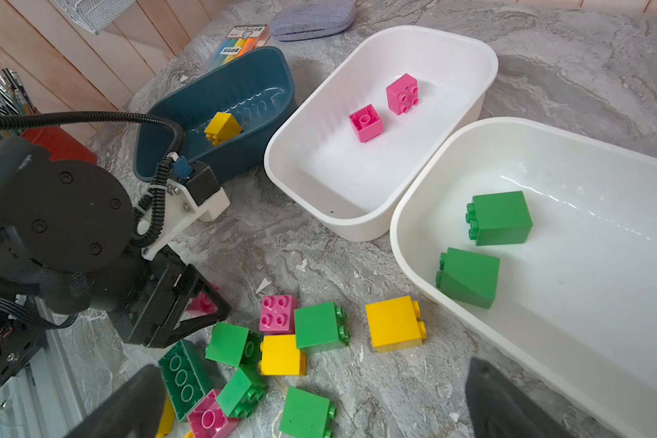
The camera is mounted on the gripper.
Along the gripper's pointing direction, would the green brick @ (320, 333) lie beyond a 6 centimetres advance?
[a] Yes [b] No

[a]

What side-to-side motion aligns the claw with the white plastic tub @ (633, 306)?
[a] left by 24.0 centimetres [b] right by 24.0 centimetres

[b]

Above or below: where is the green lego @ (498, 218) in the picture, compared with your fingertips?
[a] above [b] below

[a]

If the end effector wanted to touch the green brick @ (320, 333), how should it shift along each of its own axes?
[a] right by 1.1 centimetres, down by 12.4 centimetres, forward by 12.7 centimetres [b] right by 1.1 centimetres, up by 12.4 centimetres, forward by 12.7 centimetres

[a]

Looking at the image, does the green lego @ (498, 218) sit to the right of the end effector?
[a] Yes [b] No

[a]

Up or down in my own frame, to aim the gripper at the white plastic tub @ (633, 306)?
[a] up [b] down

[b]

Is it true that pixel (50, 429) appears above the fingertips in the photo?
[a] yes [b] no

[b]

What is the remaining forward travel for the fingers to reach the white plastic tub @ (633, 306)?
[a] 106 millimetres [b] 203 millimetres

[a]

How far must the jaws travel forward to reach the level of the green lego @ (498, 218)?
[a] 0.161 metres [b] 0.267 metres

[a]

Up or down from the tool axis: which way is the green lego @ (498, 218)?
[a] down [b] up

[a]

